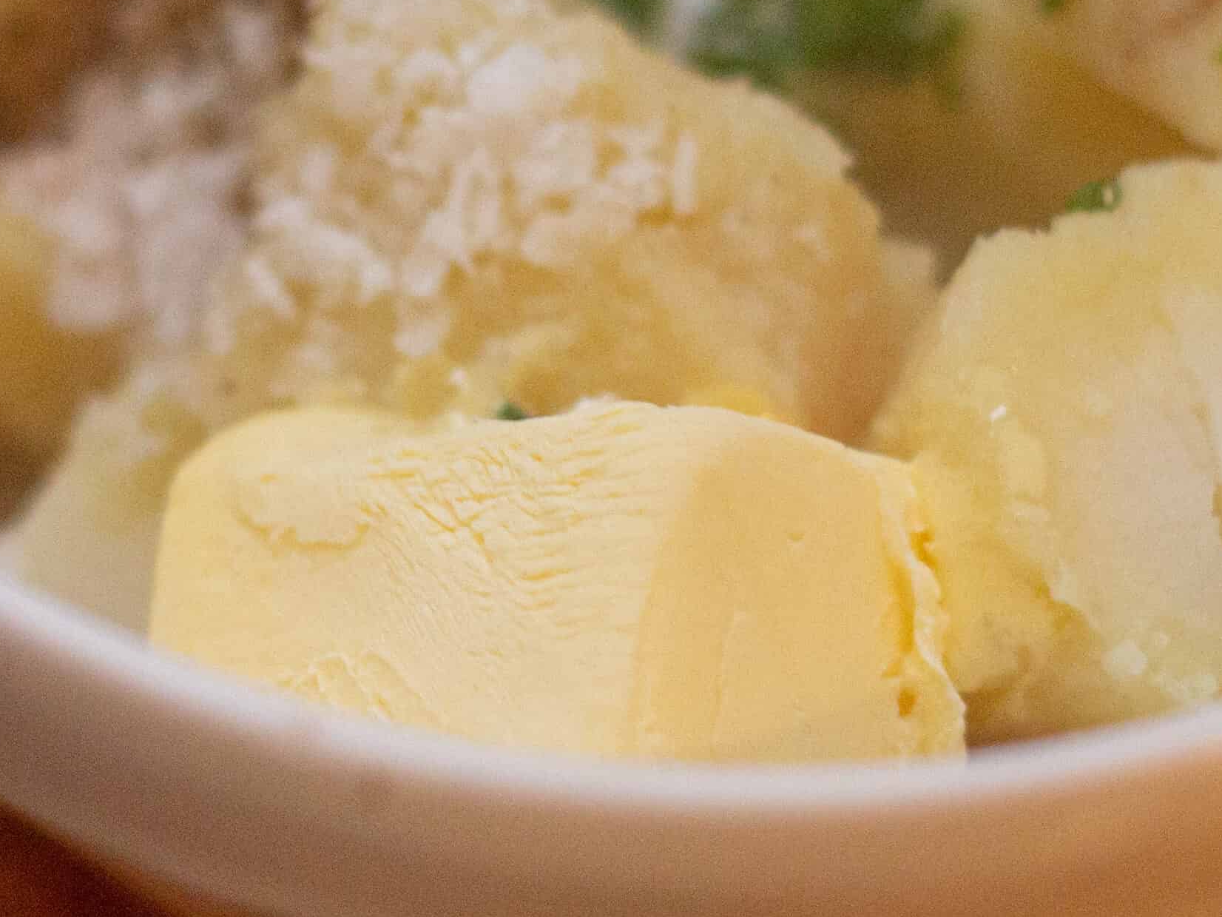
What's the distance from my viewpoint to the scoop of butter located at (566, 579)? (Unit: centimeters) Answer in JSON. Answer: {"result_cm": 14.9}
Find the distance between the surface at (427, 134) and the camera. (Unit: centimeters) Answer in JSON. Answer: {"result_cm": 17.7}
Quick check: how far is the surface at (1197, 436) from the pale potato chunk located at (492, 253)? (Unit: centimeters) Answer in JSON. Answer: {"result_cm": 4.3}
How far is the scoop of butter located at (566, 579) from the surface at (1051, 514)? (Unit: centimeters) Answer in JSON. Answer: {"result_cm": 2.9}
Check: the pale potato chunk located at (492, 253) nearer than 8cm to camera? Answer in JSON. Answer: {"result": false}
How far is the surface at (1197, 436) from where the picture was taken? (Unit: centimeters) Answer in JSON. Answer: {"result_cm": 16.0}
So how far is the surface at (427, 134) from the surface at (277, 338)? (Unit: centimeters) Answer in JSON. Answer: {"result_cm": 1.6}
